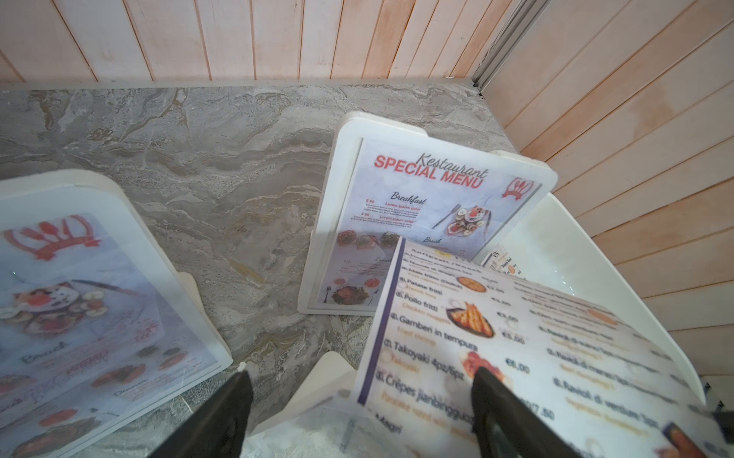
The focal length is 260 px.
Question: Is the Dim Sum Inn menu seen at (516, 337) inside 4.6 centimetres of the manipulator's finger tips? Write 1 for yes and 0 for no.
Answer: 0

